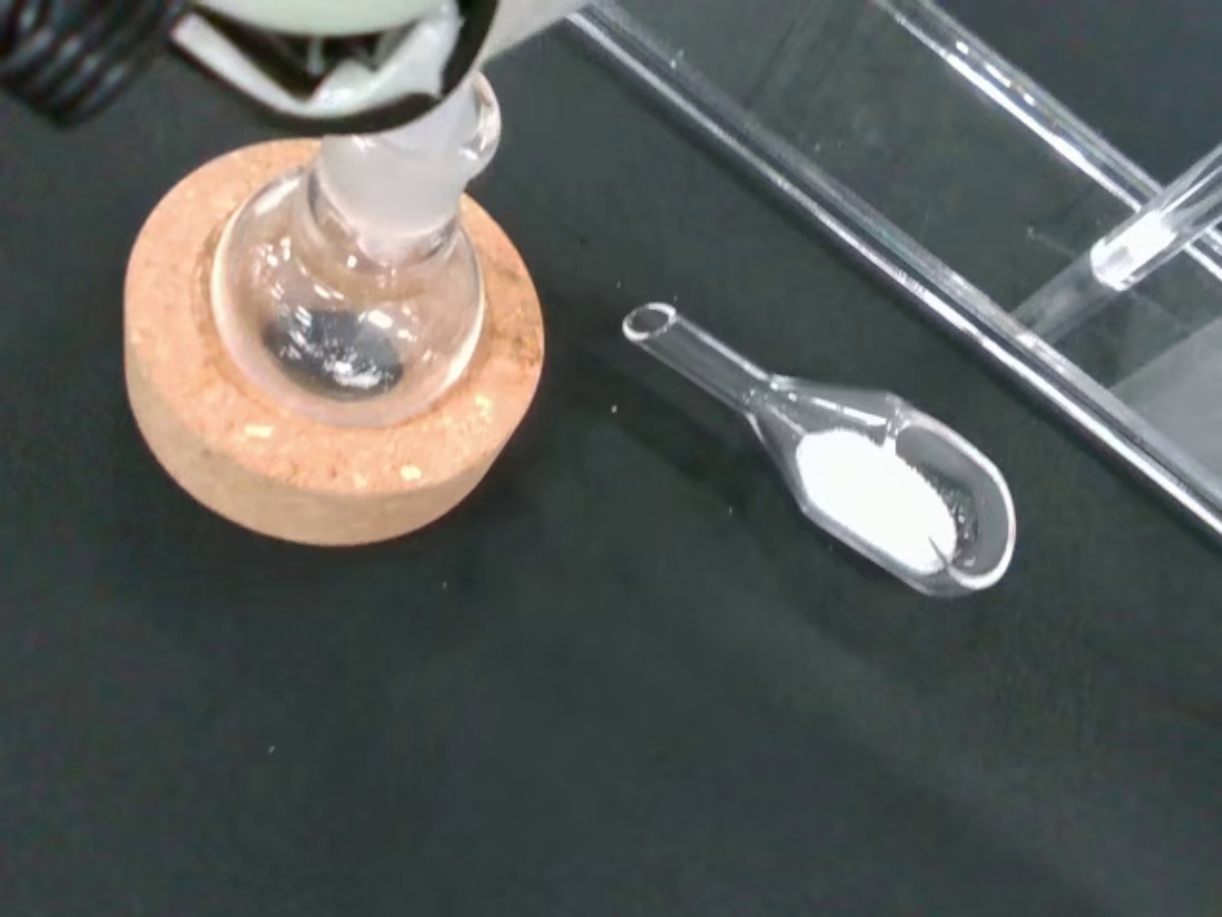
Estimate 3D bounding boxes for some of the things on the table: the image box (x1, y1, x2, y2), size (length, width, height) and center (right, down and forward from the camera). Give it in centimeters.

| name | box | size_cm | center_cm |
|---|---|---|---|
| glass weighing funnel | [622, 304, 1016, 596] | [10.5, 3.1, 2.6] | [4.9, -0.2, 27.6] |

